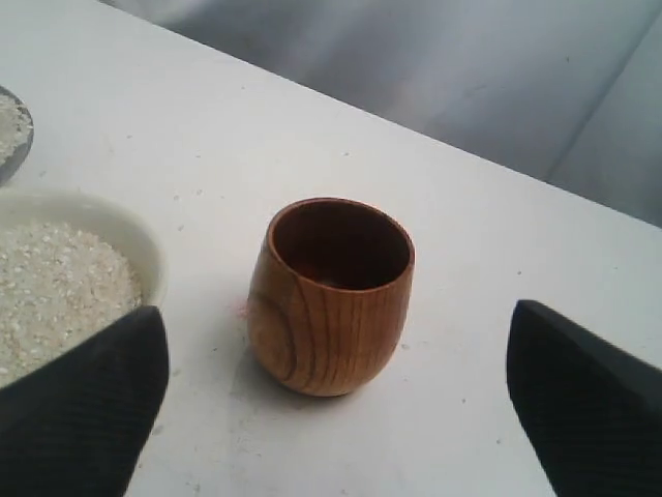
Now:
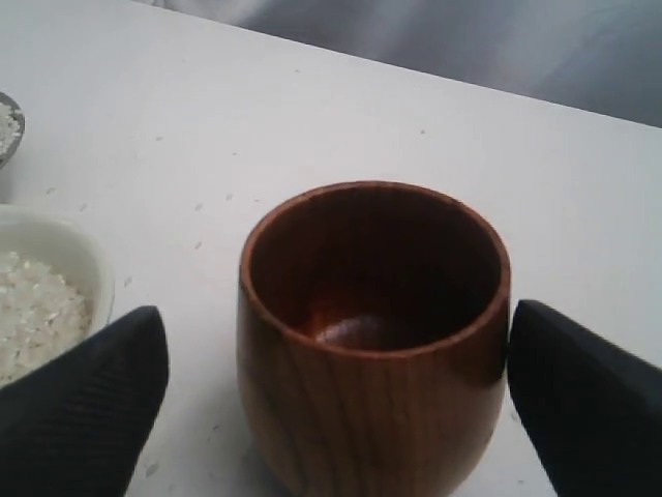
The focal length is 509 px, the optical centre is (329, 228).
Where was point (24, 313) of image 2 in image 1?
[89, 266]
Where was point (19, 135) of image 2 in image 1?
[31, 127]
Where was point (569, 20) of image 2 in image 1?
[458, 72]
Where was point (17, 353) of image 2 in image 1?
[91, 292]
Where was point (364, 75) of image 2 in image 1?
[300, 98]
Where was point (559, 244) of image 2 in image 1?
[438, 246]
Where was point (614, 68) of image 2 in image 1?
[488, 115]
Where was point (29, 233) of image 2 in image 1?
[80, 210]
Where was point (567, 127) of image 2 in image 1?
[450, 162]
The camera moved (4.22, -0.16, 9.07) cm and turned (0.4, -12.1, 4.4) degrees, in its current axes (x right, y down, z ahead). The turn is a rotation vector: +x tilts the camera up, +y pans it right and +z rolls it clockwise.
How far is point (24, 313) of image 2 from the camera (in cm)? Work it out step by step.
Match in image 1: (89, 266)
Lens distortion: small
Without the rotation = (89, 266) rotated by (-0.4, 12.1, -4.4) degrees = (213, 280)
Shift in x = 213 - 24 = 189 px
Pixels from centre = 213 - 329 = -116 px
Depth = (focal length * move right - pixels from centre * move ahead) / shift = (509 * 4.22 - (-116) * 9.07) / 189 = (2147.98 - (-1052.12)) / 189 = 3200.1 / 189 = 16.9 cm
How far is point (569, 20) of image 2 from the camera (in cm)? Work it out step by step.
Match in image 1: (458, 72)
Lens distortion: small
Without the rotation = (458, 72) rotated by (-0.4, 12.1, -4.4) degrees = (566, 49)
Shift in y = 49 - 20 = 29 px
Pixels from centre = 49 - 228 = -179 px
Depth = (focal length * move down - pixels from centre * move ahead) / shift = (509 * (-0.16) - (-179) * 9.07) / 29 = (-81.44 - (-1623.53)) / 29 = 1542.09 / 29 = 53.2 cm
